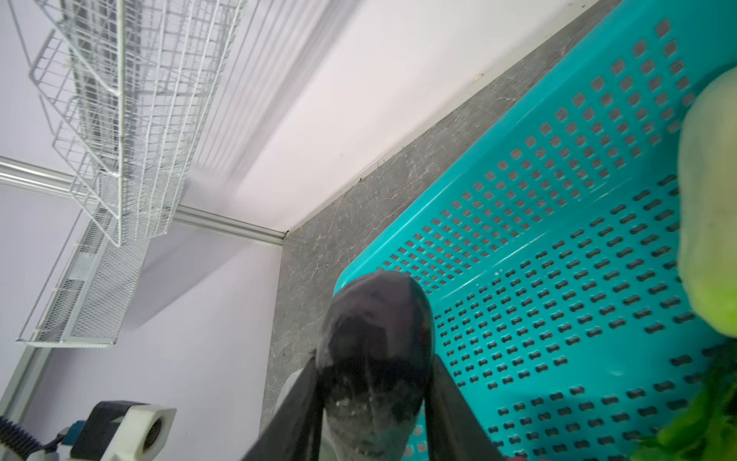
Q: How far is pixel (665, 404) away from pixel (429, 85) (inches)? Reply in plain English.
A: Straight line: 14.4 inches.
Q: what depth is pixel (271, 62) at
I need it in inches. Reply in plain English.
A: Roughly 13.7 inches.
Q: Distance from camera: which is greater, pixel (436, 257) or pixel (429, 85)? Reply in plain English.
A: I think pixel (429, 85).
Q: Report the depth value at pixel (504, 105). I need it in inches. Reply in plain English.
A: The depth is 11.7 inches.
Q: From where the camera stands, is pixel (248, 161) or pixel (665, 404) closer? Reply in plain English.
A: Pixel (665, 404).
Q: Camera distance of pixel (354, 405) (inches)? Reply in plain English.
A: Approximately 2.8 inches.
